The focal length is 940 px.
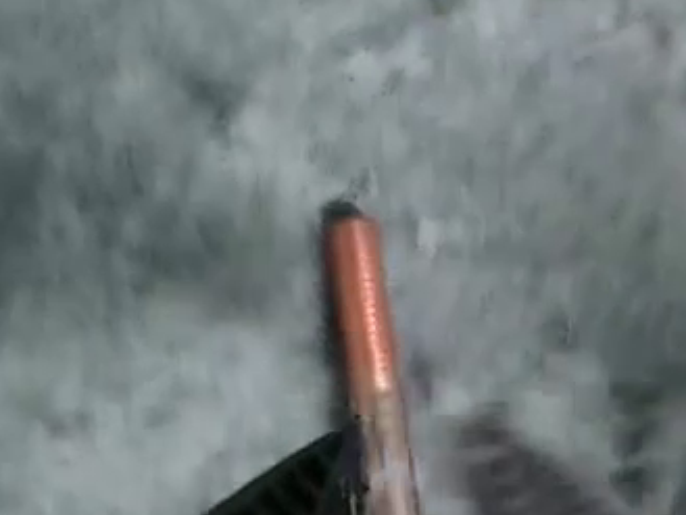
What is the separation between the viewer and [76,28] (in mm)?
155

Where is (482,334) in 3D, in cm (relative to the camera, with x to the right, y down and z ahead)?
(2.5, 1.4, 16.5)

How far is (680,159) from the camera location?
17.2 centimetres

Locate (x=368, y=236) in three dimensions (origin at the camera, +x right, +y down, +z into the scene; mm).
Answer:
(4, -3, 157)

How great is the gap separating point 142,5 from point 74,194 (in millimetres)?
32

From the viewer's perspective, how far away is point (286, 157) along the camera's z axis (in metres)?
0.160

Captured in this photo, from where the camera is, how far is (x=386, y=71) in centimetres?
16.3

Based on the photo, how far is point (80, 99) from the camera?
0.509 feet

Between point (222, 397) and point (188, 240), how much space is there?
0.027m

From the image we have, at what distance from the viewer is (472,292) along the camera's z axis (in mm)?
165

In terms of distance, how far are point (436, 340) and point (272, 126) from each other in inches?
1.82

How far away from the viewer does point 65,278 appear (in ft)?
0.506

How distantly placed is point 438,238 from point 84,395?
65 millimetres

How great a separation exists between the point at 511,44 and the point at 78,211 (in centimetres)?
7.9

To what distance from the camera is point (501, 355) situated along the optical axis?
166 millimetres

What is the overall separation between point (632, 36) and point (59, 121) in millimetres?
101

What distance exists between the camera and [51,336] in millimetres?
154

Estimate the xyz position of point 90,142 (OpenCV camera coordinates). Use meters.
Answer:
(-0.040, -0.018, 0.155)
